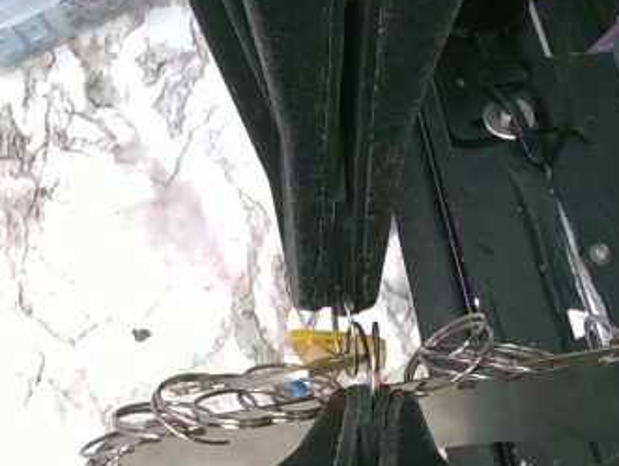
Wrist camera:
Out of the spot at column 135, row 350 and the spot at column 23, row 107, closest to the camera is the spot at column 135, row 350.
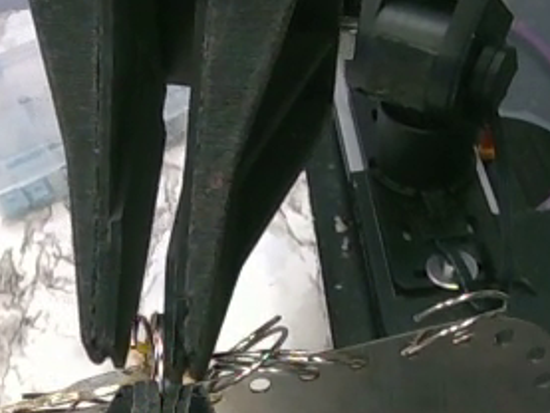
Out of the spot at column 457, row 163 and the spot at column 406, row 24, closest to the camera is the spot at column 406, row 24.
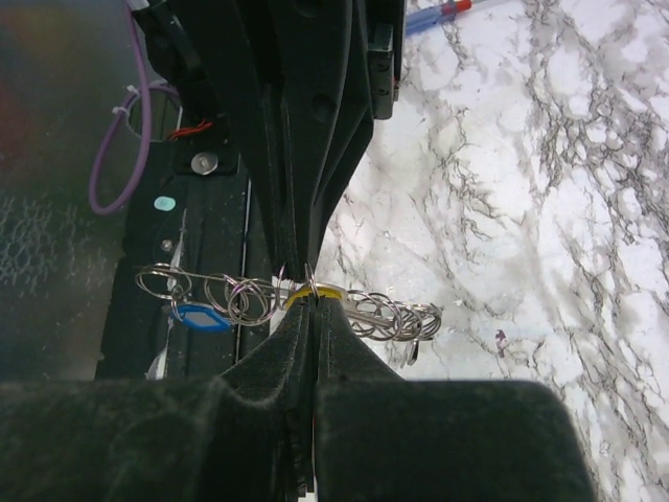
Out of the spot at column 182, row 91 and the spot at column 458, row 351, closest to the camera is the spot at column 458, row 351.
